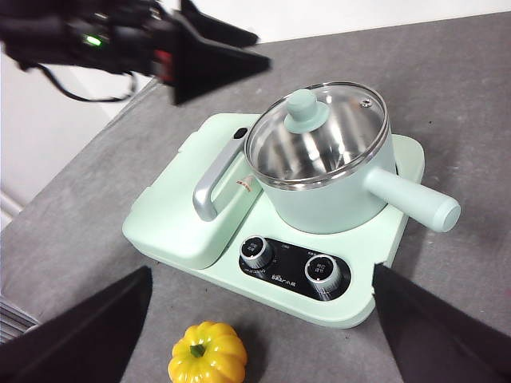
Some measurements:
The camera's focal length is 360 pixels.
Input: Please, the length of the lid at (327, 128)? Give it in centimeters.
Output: 15.4 centimetres
